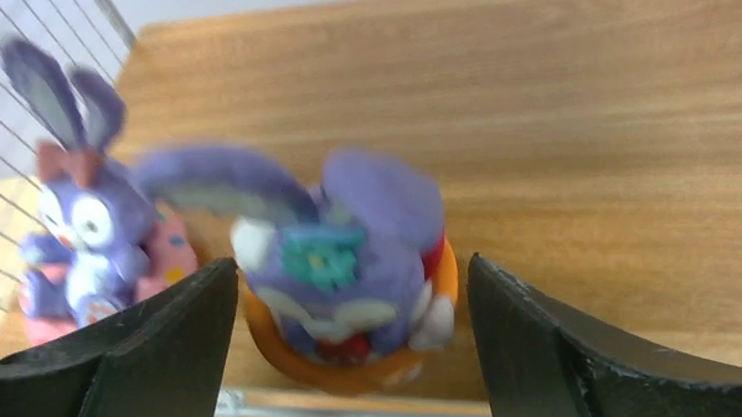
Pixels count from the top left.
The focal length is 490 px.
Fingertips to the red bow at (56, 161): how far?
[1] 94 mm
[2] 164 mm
1
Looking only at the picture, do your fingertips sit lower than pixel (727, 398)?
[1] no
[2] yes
1
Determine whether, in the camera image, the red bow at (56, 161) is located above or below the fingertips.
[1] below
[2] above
2
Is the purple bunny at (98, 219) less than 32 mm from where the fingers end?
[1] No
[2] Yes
1
